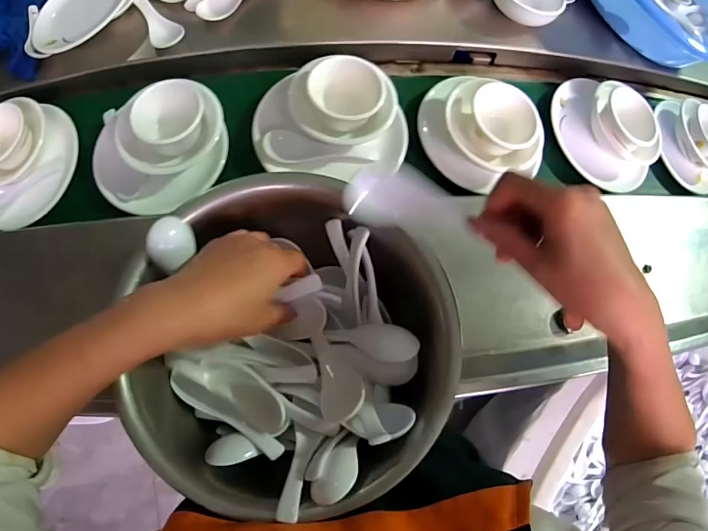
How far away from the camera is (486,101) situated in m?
0.453

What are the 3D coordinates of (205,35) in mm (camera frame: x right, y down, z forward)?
(-167, -270, 475)

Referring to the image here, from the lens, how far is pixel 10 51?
0.435 metres

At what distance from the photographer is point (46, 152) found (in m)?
0.446

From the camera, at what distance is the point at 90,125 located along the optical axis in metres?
0.473

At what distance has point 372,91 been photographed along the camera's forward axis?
0.467 metres

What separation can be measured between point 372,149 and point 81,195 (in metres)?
0.323

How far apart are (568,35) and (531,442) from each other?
0.665 metres

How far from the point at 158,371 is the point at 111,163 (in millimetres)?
244

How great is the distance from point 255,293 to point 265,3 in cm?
40.9

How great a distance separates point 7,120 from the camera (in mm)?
415

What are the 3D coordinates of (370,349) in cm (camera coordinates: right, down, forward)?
(1.2, 6.1, 33.9)

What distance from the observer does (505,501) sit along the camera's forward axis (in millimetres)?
252

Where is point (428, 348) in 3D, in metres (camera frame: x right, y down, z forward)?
(0.056, 0.062, 0.341)

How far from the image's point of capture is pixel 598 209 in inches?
9.30

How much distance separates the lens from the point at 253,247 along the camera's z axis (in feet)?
1.027
